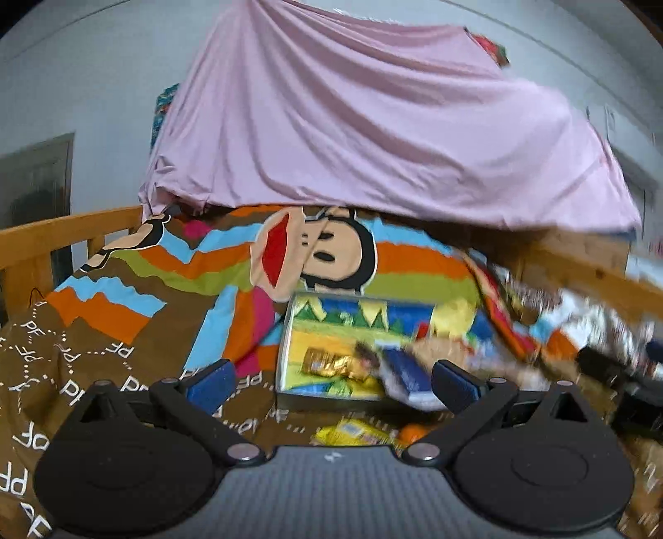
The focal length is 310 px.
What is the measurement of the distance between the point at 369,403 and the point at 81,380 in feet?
1.067

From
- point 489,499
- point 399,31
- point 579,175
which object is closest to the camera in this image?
point 489,499

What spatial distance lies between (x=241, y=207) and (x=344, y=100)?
0.430m

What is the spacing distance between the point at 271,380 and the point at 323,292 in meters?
0.237

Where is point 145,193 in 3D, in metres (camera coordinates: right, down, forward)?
(-0.564, -0.284, 0.765)

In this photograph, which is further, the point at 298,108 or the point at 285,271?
the point at 298,108

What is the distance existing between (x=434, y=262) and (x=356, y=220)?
215 mm

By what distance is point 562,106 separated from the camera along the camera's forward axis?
633 millimetres

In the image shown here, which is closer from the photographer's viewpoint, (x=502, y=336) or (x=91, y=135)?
(x=502, y=336)

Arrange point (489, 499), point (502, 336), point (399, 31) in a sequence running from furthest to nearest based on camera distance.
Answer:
point (399, 31) → point (502, 336) → point (489, 499)

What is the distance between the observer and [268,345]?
0.448 m

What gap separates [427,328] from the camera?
1.834ft

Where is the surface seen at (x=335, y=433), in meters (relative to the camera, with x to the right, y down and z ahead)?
(0.001, 0.153, 0.299)

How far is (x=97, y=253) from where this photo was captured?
0.503m

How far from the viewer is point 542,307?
0.565 meters

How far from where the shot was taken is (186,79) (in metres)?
0.756

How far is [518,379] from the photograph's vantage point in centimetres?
31.5

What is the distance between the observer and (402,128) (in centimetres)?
75.0

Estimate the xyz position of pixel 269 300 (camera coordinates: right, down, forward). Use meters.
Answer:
(-0.105, 0.021, 0.496)

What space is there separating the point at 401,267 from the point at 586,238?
50.2 cm

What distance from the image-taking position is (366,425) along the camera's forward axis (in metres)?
0.337

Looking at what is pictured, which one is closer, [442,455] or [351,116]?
[442,455]

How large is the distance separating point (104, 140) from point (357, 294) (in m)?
1.270
